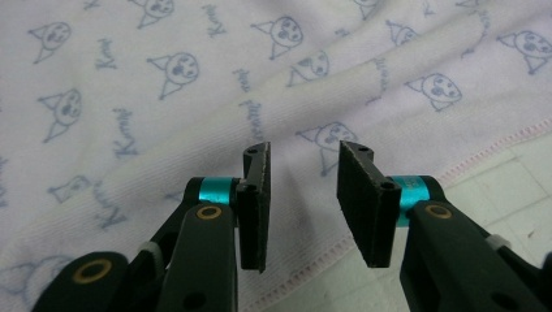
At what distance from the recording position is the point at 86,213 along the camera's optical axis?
3.84 inches

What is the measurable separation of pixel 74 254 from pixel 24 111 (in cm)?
9.5

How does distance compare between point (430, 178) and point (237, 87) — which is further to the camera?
point (237, 87)

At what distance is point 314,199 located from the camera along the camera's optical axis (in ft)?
0.389

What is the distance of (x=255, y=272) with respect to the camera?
0.101 meters

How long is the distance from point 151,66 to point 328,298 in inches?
5.56

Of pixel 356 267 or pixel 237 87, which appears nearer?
pixel 356 267

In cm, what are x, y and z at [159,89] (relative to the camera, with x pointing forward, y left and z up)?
(14.6, 6.0, 3.4)

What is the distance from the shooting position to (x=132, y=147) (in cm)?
13.3

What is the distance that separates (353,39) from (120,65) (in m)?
0.126

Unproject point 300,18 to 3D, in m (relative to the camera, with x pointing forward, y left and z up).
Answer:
(0.158, -0.014, 0.077)

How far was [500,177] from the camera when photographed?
4.61 inches

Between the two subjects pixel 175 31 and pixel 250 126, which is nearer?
pixel 250 126

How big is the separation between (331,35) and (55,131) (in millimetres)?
149

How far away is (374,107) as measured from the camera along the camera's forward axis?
13.6 cm

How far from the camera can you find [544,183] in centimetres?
11.6

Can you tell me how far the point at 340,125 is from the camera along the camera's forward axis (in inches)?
5.21
